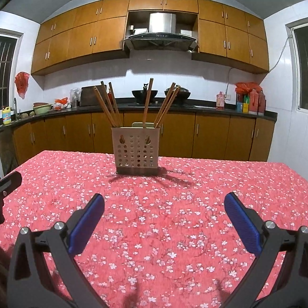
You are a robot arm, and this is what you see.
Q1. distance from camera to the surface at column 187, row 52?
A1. ~1.69 meters

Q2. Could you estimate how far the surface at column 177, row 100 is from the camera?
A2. ~1.66 meters

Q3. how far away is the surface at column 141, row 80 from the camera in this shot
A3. ~1.86 meters

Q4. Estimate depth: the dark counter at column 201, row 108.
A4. ~1.56 meters

